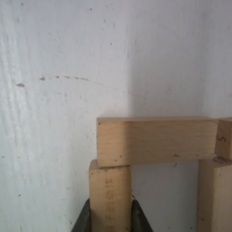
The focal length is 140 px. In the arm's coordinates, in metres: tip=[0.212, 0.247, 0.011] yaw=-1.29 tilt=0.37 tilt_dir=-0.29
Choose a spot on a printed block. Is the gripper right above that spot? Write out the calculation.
Printed block: pixel (110, 220)
Going straight down, the gripper lands at: (110, 209)
Error right in the picture ~ -0.003 m
Error up in the picture ~ 0.002 m
Picture right, in the arm's axes = (cos(yaw), sin(yaw)) = (cos(-1.29), sin(-1.29)) = (0.277, -0.961)
Picture up, in the arm's axes = (-sin(yaw), cos(yaw)) = (0.961, 0.277)
Move = error right * picture right + error up * picture up = -0.003 * (0.277, -0.961) + 0.002 * (0.961, 0.277) = (0.001, 0.003) m
Goal = tip + move = (0.212, 0.247) + (0.001, 0.003) = (0.213, 0.250) m
Distance to move = sqrt(0.001**2 + 0.003**2) = 0.003 m
Lined up (within 0.02 m)? 0.003 < 0.02, so yes
